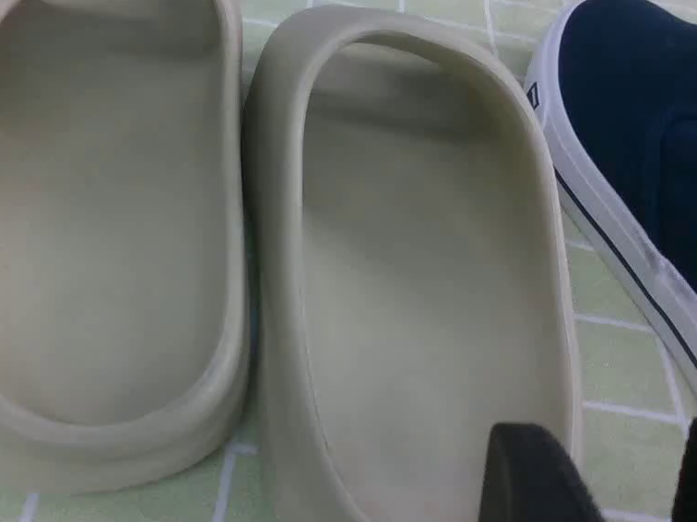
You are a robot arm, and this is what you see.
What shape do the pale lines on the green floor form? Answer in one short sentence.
The lines form a grid of rectangles.
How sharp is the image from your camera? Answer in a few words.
Slightly soft and blurry
the depth at the beige slide near (419, 292), in inches?
It's roughly 10.6 in from the lens.
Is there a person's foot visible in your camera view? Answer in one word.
No
